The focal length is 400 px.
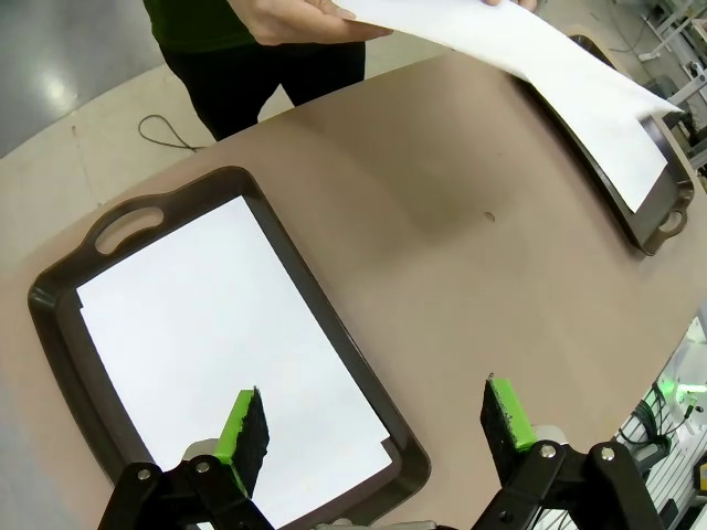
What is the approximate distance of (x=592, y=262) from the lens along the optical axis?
1.616 feet

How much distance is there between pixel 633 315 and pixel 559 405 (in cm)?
19.7

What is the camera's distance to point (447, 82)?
522mm

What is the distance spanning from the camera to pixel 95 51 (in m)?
1.41

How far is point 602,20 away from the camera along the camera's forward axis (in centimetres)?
217.6

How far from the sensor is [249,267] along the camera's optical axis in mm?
402

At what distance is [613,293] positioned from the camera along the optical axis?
489mm

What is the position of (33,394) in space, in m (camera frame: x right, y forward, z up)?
(-0.355, 0.328, -0.141)

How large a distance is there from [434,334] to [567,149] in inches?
14.49

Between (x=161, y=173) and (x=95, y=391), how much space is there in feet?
0.83

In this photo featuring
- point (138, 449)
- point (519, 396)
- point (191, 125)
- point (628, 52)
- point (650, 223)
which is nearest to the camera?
point (138, 449)

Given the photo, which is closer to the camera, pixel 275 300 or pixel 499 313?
pixel 275 300

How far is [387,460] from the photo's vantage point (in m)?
0.38

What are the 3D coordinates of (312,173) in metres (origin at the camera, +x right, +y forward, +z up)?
(-0.046, 0.447, 0.109)

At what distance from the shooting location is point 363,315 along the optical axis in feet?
1.37

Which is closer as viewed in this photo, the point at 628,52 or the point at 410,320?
the point at 410,320

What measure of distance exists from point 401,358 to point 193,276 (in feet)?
0.77

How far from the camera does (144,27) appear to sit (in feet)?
4.85

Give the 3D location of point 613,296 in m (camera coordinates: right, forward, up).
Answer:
(0.375, 0.487, -0.040)

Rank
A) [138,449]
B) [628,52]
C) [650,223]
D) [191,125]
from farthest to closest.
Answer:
[628,52]
[191,125]
[650,223]
[138,449]

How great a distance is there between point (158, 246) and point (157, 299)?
2.24 inches

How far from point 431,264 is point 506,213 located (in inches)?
5.18
